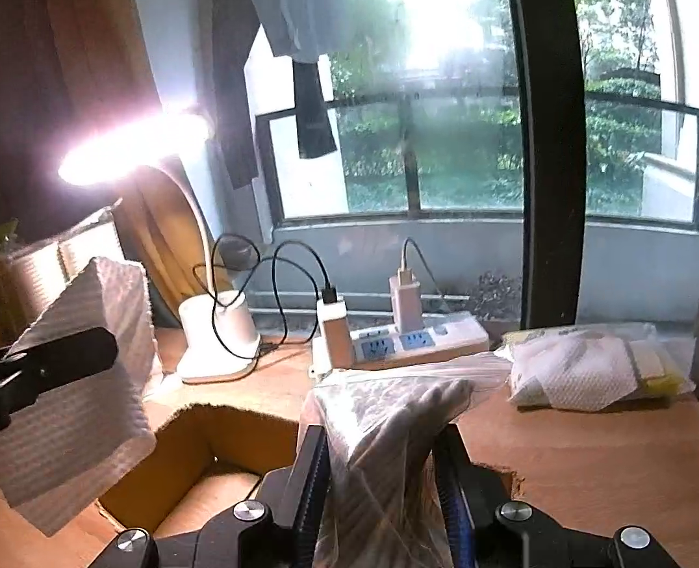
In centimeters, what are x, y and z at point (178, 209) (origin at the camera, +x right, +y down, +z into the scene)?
(-21.4, -9.7, 46.7)

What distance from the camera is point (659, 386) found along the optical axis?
27.7cm

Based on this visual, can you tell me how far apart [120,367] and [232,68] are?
51.1 cm

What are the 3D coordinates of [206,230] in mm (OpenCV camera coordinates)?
(-174, -68, 464)

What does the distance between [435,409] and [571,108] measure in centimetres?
43.0

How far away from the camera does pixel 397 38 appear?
45.4cm

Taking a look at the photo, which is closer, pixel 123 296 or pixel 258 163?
pixel 123 296

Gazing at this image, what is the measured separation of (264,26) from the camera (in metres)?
0.48

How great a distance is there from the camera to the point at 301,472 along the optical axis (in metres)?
0.09

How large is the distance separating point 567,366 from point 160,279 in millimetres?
517

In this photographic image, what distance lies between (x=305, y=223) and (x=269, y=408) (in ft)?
0.96

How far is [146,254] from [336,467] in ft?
1.64

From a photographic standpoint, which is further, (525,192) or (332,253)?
(332,253)

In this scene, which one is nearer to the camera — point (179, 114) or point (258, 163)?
point (179, 114)

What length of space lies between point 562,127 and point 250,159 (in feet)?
1.40

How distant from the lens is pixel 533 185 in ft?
1.44

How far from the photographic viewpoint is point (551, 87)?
376 mm

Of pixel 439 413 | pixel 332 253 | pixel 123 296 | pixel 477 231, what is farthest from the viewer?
pixel 332 253

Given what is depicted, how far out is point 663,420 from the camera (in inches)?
10.40

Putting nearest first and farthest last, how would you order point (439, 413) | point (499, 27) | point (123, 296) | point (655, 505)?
point (439, 413)
point (123, 296)
point (655, 505)
point (499, 27)

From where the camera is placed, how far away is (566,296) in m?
0.47

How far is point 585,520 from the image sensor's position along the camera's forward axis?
205 mm

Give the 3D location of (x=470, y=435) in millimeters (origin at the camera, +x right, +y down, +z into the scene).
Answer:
(103, 129, 315)
